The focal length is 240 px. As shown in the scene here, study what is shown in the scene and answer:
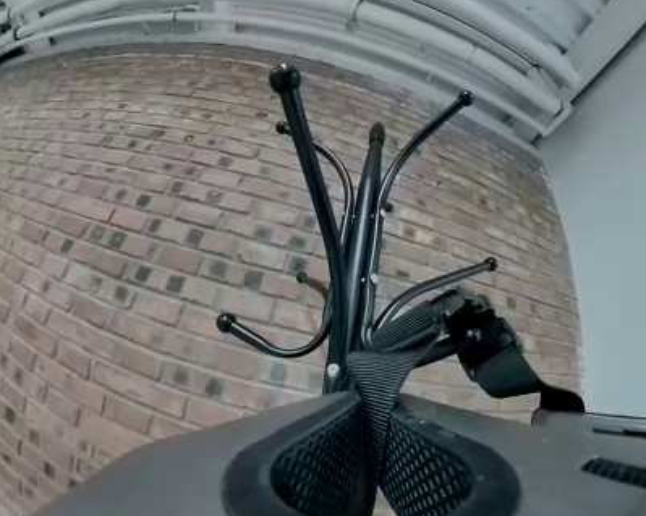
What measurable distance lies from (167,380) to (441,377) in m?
0.597

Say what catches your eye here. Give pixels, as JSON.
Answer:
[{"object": "black webbing strap", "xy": [374, 379]}, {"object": "coat rack", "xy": [344, 235]}]

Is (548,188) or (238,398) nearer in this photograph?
(238,398)

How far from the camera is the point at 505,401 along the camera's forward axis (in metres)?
0.476

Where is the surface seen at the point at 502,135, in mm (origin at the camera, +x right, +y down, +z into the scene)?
(917, -673, 1010)

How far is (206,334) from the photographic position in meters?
0.474

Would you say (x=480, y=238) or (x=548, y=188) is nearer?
(x=480, y=238)

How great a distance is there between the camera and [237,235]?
572 mm

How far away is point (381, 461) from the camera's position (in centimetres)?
8.3

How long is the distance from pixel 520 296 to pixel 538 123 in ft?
3.007

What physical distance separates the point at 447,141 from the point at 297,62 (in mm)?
742

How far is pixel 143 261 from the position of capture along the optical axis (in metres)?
0.516

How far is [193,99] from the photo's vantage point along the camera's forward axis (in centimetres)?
75.6

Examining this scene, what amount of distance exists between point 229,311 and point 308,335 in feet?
0.571

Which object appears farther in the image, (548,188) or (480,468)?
(548,188)

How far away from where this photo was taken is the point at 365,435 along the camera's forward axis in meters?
0.092

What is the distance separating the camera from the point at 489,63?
2.325 feet

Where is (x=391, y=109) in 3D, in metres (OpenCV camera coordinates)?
(0.258, -0.610, 0.887)
